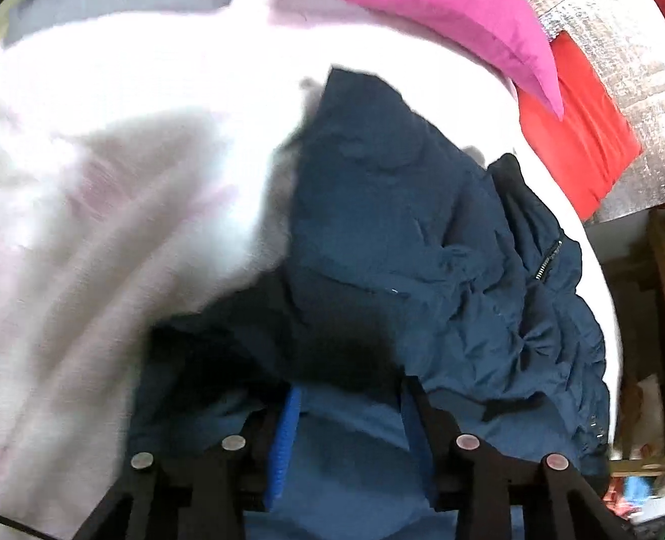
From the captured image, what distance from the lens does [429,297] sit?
155 mm

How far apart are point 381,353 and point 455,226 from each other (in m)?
0.103

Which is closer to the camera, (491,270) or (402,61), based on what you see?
(491,270)

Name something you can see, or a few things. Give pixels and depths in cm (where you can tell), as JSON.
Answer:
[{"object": "navy puffer jacket", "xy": [398, 242], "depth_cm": 15.0}, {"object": "white blanket", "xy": [71, 212]}]

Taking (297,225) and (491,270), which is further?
(491,270)

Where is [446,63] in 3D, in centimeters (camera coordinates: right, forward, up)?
(12.8, 28.6, 24.9)

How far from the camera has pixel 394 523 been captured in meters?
0.114

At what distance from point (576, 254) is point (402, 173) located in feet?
0.869

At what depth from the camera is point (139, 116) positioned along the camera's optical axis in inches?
5.32

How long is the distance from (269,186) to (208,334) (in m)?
0.093

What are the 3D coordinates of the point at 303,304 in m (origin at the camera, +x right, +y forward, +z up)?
(-0.012, 0.127, -0.014)

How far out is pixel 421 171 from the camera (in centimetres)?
18.2

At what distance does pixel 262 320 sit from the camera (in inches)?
4.65

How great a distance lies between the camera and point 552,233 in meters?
0.247

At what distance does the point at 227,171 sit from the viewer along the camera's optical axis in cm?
15.7

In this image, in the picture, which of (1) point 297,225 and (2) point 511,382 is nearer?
(1) point 297,225

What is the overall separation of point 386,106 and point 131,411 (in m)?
0.212

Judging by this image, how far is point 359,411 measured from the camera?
120 millimetres
